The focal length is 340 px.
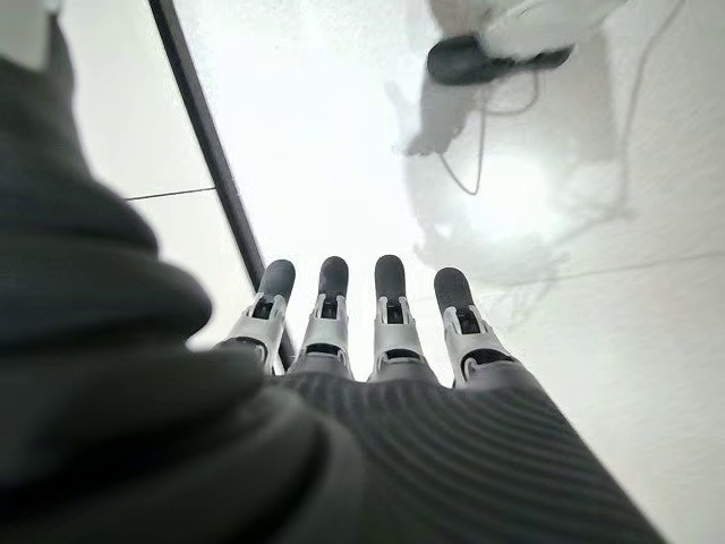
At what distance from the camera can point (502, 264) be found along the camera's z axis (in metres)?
0.528

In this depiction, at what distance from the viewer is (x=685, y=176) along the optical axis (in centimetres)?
41.9

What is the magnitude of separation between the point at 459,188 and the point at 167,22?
54.0cm

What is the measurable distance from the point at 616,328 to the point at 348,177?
18.69 inches

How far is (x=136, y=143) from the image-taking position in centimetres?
45.6

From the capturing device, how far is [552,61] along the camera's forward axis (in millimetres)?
441

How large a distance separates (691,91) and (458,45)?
11.46 inches

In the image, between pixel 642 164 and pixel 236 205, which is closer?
pixel 642 164

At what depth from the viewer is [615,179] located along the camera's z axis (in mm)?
450

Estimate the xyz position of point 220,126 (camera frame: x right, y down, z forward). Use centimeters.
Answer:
(-21.2, -27.9, 63.4)

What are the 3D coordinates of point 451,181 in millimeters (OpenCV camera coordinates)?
(185, -144, 523)

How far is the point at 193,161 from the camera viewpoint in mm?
537

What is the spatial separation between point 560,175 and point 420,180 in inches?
7.55

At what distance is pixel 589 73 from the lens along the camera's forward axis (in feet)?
1.404

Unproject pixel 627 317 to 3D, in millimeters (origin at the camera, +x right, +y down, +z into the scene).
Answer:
(434, 65, 488)

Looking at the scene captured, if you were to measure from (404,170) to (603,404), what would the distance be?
1.603 feet

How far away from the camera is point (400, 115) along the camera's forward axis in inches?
20.31

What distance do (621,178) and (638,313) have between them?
0.197m

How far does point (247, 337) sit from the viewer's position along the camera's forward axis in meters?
0.082

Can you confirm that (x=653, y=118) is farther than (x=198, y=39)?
No
